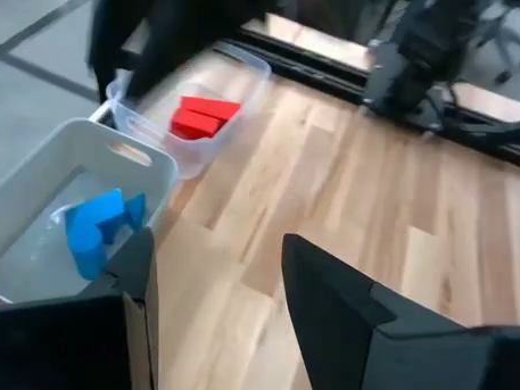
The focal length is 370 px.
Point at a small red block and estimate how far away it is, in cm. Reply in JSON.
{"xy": [219, 109], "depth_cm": 50.6}
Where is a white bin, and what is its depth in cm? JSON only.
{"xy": [1, 246], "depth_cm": 37.1}
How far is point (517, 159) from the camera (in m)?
0.557
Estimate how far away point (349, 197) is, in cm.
48.4
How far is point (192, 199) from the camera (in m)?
0.450
